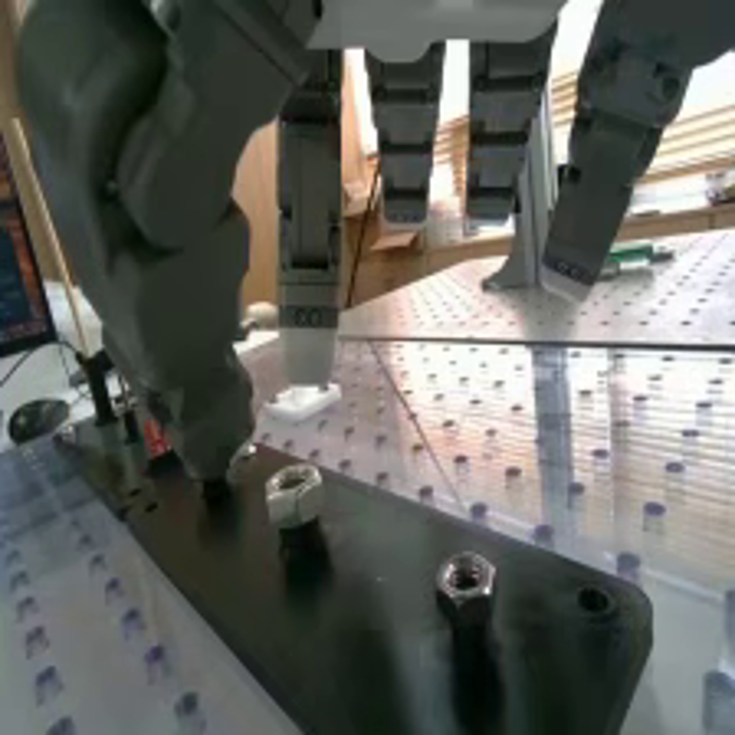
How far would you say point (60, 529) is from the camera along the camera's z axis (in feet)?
0.71

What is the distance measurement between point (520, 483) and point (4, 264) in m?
1.03

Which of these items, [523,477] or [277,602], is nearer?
[277,602]

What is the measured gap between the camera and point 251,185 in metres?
2.85

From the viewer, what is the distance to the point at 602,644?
0.10 meters

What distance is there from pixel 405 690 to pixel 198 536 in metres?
0.10

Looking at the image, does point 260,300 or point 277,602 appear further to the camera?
point 260,300

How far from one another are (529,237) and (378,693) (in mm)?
443

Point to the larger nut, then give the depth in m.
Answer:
(296, 497), 0.141 m

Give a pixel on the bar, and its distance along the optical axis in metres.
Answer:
(385,598), 0.122 metres

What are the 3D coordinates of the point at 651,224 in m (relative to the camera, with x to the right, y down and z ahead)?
(1.309, -0.500, 2.091)

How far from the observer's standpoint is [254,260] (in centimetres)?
285.2

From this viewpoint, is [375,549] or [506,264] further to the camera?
[506,264]

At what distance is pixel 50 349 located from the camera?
3.472ft

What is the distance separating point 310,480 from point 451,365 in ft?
0.58

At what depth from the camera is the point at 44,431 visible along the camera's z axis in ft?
2.11

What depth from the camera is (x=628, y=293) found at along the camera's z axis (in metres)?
0.37

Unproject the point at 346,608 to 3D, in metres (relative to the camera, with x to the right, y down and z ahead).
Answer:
(-0.007, 0.050, 0.122)

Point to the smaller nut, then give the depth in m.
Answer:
(467, 579), 0.103 m

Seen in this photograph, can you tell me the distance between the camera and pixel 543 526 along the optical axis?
0.14m
